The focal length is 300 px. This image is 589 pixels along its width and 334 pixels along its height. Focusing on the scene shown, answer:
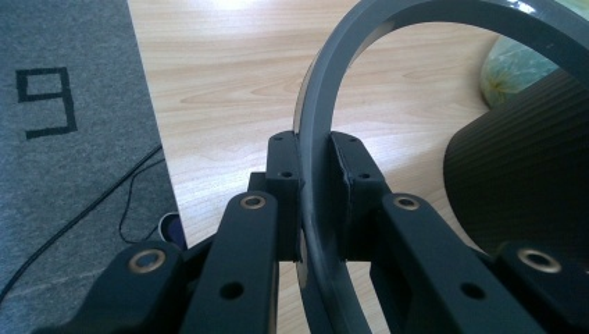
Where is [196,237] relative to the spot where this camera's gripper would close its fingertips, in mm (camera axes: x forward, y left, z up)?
(164, 93, -68)

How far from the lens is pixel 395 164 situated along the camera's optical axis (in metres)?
0.362

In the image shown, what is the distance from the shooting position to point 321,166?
0.102m

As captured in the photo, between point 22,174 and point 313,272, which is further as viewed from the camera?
point 22,174

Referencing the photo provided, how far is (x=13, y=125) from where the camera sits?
810 mm

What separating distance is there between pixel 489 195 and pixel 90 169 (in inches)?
36.60

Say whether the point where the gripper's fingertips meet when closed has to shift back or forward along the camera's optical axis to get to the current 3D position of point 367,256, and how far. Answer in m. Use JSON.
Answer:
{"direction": "back", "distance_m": 0.021}

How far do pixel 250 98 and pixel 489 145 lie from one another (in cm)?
26.4

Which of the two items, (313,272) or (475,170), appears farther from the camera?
(475,170)

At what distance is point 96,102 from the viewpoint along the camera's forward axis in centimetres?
89.3

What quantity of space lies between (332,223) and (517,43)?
45.2 cm

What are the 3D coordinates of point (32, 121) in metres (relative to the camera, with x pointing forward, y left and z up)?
(0.828, 0.725, 0.125)

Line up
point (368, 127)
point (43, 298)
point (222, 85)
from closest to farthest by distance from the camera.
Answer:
1. point (222, 85)
2. point (368, 127)
3. point (43, 298)

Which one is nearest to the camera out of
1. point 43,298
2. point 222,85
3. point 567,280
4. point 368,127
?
point 567,280

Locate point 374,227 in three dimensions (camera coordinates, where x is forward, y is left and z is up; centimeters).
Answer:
(8.4, -2.2, -1.7)

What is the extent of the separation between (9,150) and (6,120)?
3.55 inches

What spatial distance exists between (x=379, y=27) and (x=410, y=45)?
0.351 m

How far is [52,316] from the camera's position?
712 mm

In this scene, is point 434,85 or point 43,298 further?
point 43,298

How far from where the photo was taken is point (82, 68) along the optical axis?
2.992 ft

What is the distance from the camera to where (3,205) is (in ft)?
2.460

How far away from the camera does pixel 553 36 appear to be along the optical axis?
160 millimetres

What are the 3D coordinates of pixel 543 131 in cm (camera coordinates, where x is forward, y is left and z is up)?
(26.7, -22.3, 3.2)

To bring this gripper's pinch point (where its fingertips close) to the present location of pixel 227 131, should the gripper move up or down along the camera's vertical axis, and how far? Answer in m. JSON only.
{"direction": "up", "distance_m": 0.032}

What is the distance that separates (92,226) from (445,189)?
0.844m

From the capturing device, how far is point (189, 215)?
0.276 metres

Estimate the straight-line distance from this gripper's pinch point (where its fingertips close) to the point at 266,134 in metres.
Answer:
0.222
